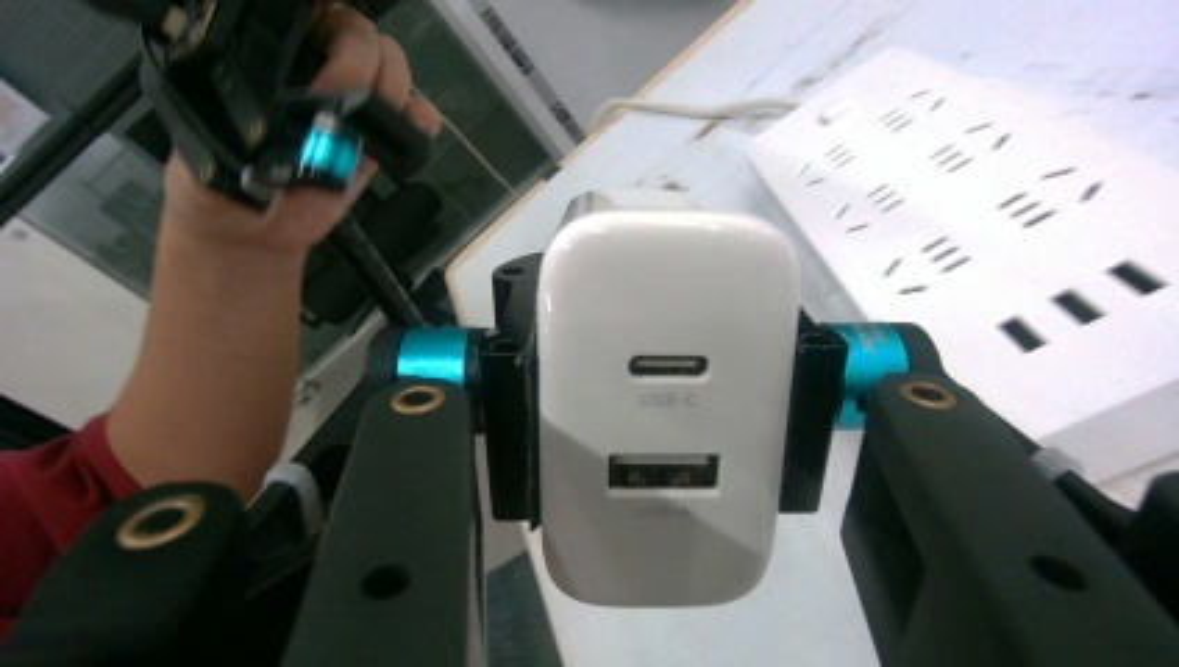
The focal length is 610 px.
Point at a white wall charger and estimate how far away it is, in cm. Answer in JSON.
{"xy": [668, 276], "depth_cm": 7.4}
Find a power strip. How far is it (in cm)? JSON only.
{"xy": [985, 218], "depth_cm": 19.0}
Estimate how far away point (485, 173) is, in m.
2.369
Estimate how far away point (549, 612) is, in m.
0.236
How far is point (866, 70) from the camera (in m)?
0.288
